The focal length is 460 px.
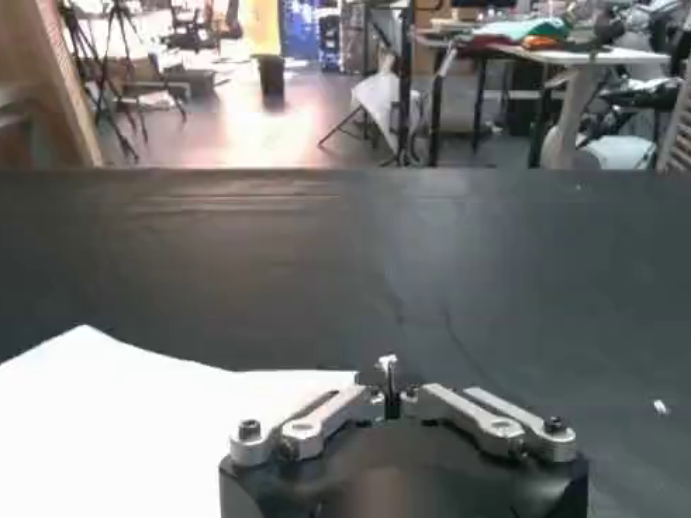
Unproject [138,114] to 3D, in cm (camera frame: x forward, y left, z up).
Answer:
(409.8, 181.3, 126.3)

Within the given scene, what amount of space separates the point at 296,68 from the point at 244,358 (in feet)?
21.60

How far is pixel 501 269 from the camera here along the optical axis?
30.6cm

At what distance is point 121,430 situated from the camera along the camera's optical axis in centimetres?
20.0

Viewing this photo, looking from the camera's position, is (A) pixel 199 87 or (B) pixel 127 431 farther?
(A) pixel 199 87

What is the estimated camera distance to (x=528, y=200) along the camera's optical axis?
15.88 inches

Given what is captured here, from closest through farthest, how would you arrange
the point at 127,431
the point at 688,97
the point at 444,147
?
1. the point at 127,431
2. the point at 688,97
3. the point at 444,147

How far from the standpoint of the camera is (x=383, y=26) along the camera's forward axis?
341.1cm

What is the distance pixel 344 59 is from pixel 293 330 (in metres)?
6.39

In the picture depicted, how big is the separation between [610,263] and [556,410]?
0.15 m

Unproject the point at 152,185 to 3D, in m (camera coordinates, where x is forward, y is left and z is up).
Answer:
(0.454, 0.187, 0.072)

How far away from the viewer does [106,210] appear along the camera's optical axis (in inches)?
15.98

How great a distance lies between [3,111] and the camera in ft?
3.01

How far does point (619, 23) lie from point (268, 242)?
2.44m

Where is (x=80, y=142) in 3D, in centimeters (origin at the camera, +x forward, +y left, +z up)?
(98.0, 55.3, 24.2)

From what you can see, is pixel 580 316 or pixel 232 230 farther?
pixel 232 230

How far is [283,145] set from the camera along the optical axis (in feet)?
10.99

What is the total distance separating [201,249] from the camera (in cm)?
33.9

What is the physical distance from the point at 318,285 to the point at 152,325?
3.94 inches

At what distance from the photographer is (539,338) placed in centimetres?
24.6

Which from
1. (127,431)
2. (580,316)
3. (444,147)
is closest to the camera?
(127,431)

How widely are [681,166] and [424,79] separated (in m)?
2.48

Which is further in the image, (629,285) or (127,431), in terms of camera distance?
(629,285)
